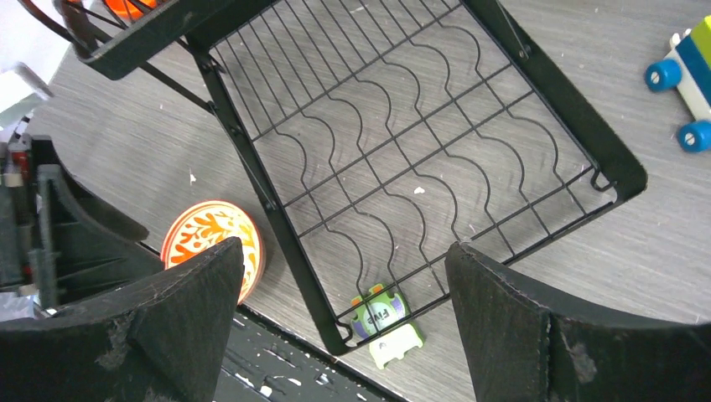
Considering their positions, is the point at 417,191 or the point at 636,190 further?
the point at 417,191

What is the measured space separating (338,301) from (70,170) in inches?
17.06

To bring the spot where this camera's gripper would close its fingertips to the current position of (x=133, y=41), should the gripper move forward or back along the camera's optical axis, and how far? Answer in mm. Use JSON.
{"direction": "forward", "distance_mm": 32}

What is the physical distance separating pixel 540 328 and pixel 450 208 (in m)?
0.280

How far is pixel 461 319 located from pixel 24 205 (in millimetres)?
275

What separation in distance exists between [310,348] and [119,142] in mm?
382

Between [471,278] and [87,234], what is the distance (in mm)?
265

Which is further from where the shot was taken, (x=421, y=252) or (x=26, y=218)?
(x=421, y=252)

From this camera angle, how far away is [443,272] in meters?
0.348

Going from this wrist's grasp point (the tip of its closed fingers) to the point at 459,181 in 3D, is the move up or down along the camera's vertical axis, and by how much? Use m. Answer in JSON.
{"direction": "up", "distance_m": 0.042}

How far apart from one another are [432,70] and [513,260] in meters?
0.209

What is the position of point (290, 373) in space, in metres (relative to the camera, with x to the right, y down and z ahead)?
(-0.063, 0.174, 0.374)

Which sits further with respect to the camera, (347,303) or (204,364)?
(347,303)

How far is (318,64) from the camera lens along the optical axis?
0.420 m

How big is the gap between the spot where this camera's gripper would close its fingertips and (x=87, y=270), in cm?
22.1

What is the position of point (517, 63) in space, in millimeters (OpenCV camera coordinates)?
(162, -139, 351)

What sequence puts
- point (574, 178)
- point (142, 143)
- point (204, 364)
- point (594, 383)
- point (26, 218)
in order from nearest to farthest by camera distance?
point (594, 383), point (204, 364), point (26, 218), point (574, 178), point (142, 143)

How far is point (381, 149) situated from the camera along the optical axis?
14.88 inches

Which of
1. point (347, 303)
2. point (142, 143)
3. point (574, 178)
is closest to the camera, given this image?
point (574, 178)

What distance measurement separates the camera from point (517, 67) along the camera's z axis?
0.353 metres

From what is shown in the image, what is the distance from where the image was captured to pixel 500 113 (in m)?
0.354

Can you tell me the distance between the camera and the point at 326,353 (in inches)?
14.99

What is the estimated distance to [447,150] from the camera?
1.184ft

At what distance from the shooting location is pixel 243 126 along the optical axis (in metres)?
0.418

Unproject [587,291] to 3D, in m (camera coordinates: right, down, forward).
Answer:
(0.213, 0.078, 0.323)

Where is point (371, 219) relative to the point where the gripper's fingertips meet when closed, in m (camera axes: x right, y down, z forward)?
(0.024, -0.004, 0.229)

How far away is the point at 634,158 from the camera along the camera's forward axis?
274 millimetres
